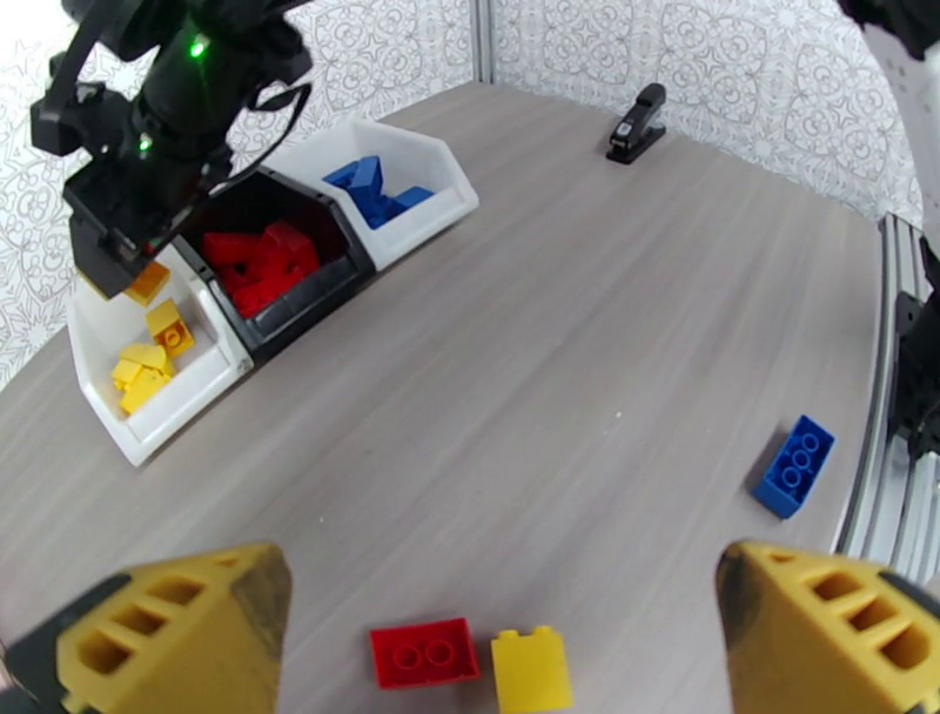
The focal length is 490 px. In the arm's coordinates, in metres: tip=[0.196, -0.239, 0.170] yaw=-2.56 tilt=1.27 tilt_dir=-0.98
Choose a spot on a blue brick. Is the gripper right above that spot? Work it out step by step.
Blue brick: at (793, 466)
Where the gripper would land: (508, 659)
Gap right in the image ≈ 0.178 m
Gap up in the image ≈ 0.092 m
Image right, in the arm's axes = (cos(yaw), sin(yaw)) = (cos(-2.56), sin(-2.56)) = (-0.836, -0.549)
Image up, in the arm's axes = (-sin(yaw), cos(yaw)) = (0.549, -0.836)
Move = gap right * image right + gap up * image up = 0.178 * (-0.836, -0.549) + 0.092 * (0.549, -0.836) = (-0.098, -0.175) m
Goal = tip + move = (0.196, -0.239) + (-0.098, -0.175) = (0.098, -0.414) m
Length of the move = sqrt((-0.098)^2 + (-0.175)^2) = 0.201 m
Lined up (within 0.02 m)? 0.201 >= 0.02, so no
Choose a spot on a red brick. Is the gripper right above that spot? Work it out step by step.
Red brick: at (424, 652)
Where the gripper would land: (508, 659)
Gap right in the image ≈ -0.040 m
Gap up in the image ≈ 0.005 m
Image right, in the arm's axes = (cos(yaw), sin(yaw)) = (cos(-2.56), sin(-2.56)) = (-0.836, -0.549)
Image up, in the arm's axes = (-sin(yaw), cos(yaw)) = (0.549, -0.836)
Move = gap right * image right + gap up * image up = -0.040 * (-0.836, -0.549) + 0.005 * (0.549, -0.836) = (0.036, 0.018) m
Goal = tip + move = (0.196, -0.239) + (0.036, 0.018) = (0.232, -0.221) m
Length of the move = sqrt(0.036^2 + 0.018^2) = 0.040 m
Lined up (within 0.02 m)? 0.040 >= 0.02, so no
